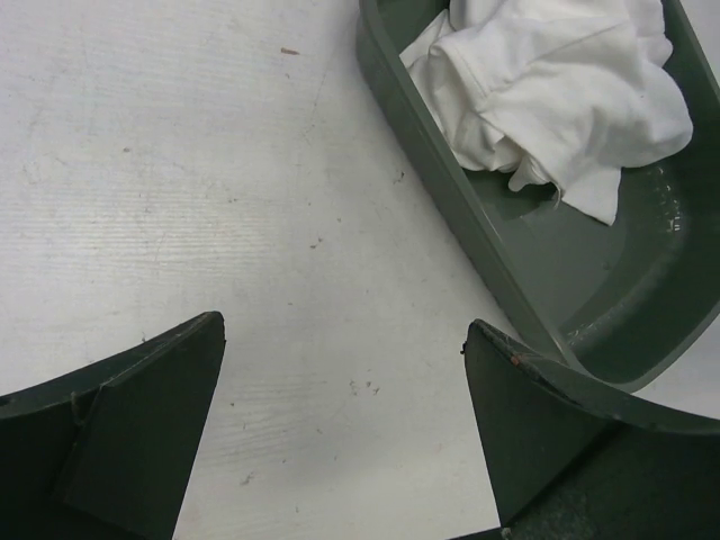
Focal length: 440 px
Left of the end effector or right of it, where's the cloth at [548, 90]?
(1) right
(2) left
(1) right
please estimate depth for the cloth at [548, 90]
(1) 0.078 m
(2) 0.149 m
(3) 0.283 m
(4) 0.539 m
(3) 0.283 m
